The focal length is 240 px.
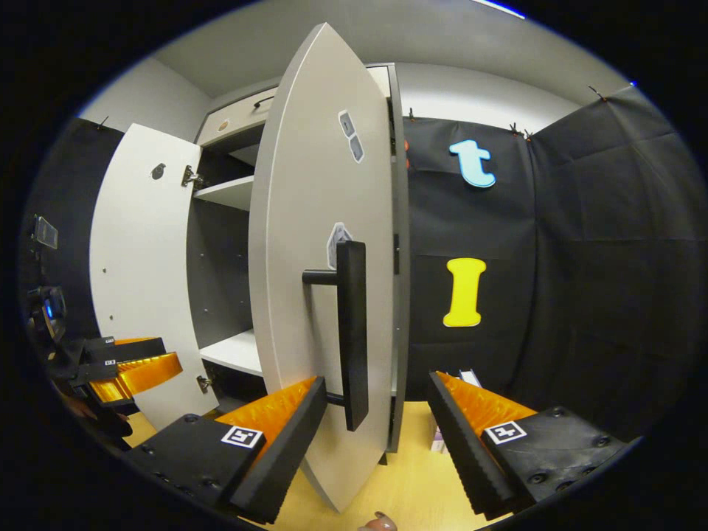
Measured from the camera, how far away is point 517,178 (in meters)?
0.823

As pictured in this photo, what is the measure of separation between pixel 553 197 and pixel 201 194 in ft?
4.114

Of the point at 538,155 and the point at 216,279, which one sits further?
the point at 538,155

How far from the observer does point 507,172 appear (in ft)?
2.739

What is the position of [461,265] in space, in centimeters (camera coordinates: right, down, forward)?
(44.2, 0.0, 90.1)

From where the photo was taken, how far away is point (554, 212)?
2.315 feet

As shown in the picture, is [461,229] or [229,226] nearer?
[229,226]

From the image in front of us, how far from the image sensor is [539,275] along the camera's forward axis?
80.2cm

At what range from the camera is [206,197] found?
49.3 centimetres

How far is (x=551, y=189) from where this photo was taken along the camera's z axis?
2.303ft

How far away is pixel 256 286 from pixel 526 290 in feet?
3.578

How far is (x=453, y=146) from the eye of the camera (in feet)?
2.911

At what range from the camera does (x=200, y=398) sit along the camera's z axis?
0.414 m

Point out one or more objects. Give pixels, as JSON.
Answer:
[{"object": "handle", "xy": [350, 332]}]

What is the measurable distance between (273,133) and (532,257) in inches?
43.26

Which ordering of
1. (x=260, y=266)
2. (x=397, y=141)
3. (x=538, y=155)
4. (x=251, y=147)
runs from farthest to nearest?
(x=538, y=155) → (x=251, y=147) → (x=397, y=141) → (x=260, y=266)

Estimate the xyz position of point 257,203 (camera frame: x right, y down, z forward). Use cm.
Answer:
(-5.3, -3.9, 11.7)

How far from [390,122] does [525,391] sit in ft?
4.314
